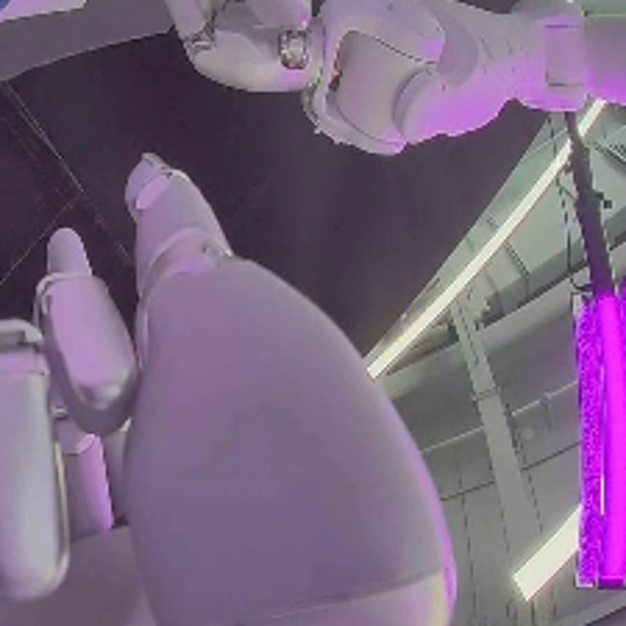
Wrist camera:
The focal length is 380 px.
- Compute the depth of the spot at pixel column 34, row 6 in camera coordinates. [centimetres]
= 20.2
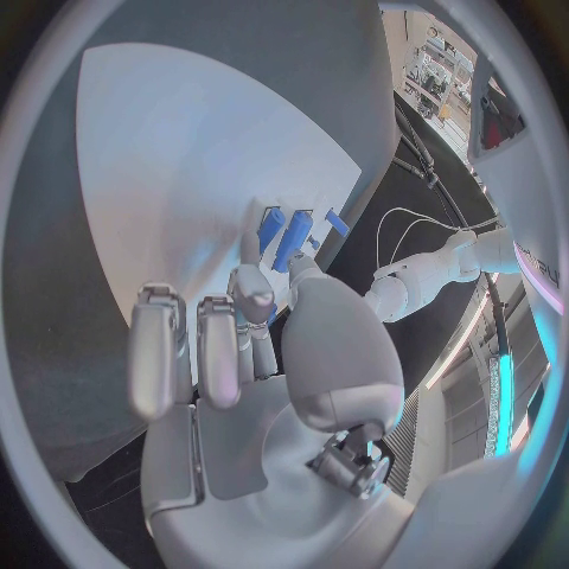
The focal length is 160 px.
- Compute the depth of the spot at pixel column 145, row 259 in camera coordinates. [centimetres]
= 7.6
